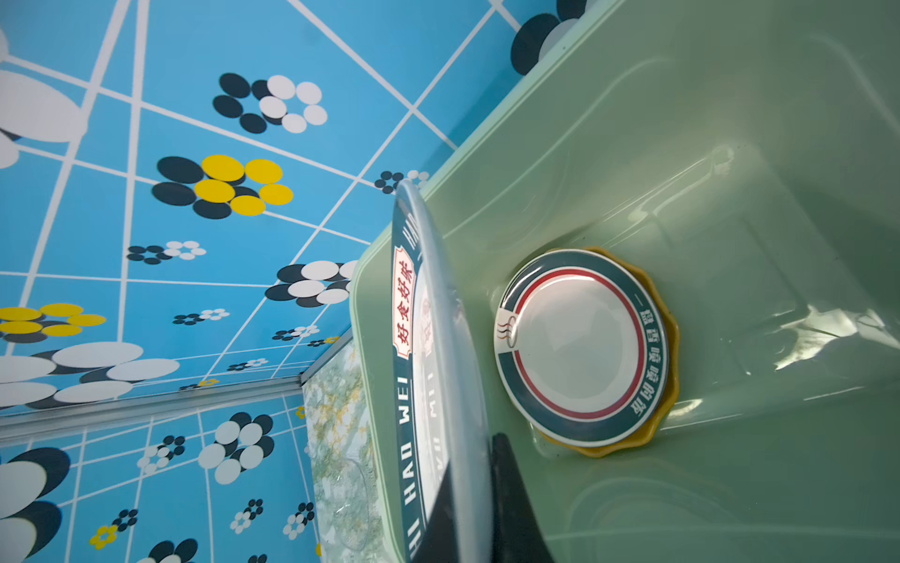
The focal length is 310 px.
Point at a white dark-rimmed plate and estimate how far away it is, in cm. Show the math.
Pixel: (579, 333)
Edges: (519, 409), (642, 285)
Size in pixels = sqrt((642 - 519)^2 + (409 - 285)^2) = 175 px
Real size: about 16.7 cm
Depth = focal length * real size / size in pixels = 310 * 16.7 / 175 = 29.6 cm
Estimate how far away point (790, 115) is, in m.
0.210
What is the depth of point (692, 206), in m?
0.287
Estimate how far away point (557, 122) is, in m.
0.210
